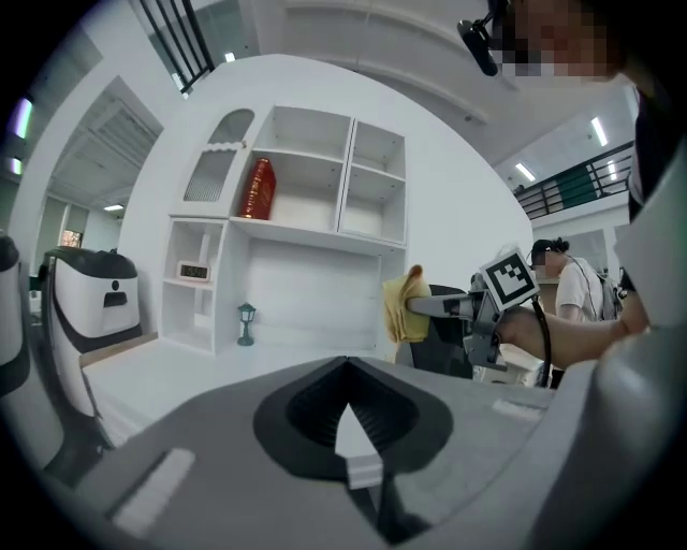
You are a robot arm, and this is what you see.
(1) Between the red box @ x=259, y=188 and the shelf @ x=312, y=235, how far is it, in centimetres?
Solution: 28.5 centimetres.
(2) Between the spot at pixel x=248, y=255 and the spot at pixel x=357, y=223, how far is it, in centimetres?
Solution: 59.1 centimetres.
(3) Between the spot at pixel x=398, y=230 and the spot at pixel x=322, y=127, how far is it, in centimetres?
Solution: 67.7 centimetres.
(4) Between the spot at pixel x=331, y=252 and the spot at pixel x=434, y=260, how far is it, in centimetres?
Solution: 61.6 centimetres.
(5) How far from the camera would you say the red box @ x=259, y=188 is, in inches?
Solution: 21.3 inches.
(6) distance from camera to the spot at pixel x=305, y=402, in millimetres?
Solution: 63 millimetres.
